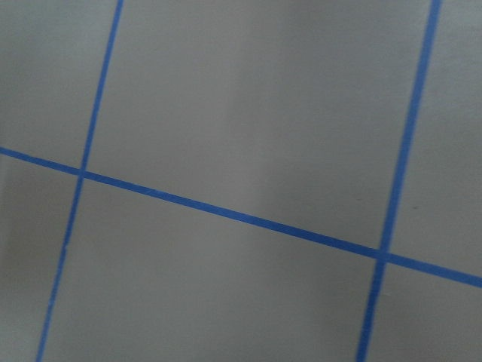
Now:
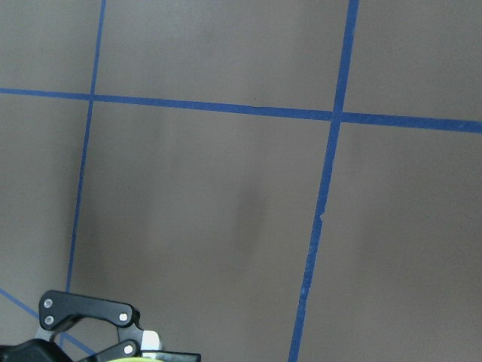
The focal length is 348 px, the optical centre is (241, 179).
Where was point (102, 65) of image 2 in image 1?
out of view
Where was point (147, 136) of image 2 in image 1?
out of view
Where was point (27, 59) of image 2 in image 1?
out of view
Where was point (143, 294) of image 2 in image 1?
out of view
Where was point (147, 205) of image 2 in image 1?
out of view
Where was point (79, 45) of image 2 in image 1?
out of view
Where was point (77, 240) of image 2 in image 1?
out of view
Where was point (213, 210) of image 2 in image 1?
out of view
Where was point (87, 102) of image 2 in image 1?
out of view
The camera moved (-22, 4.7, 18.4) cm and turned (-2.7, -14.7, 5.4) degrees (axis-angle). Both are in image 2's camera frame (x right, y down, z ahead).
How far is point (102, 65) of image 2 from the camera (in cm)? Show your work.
Same point in image 1: out of view, so can't triangulate
Depth ≈ 54.1 cm
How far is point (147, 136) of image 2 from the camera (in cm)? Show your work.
Same point in image 1: out of view, so can't triangulate
Depth ≈ 48.8 cm
